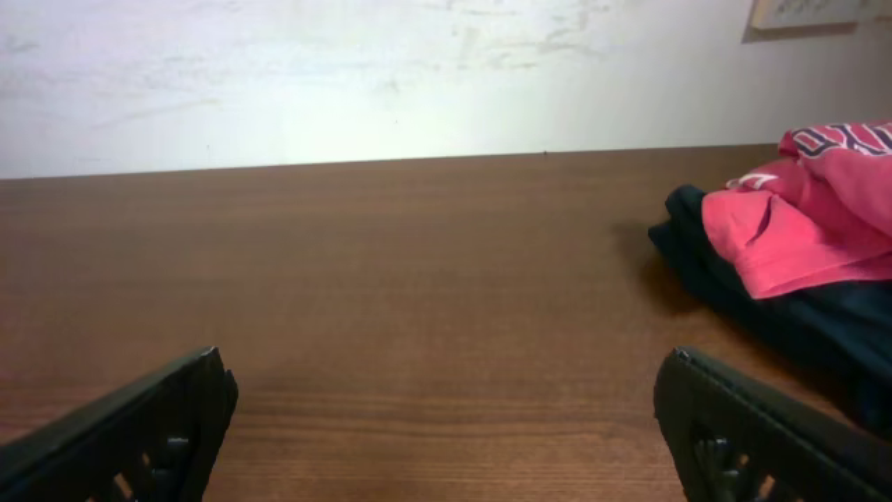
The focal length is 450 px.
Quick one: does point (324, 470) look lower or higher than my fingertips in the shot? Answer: lower
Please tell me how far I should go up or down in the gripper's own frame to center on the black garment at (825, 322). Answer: down by 7.6 cm
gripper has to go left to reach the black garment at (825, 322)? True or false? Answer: false
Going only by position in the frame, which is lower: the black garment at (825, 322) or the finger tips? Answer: the finger tips
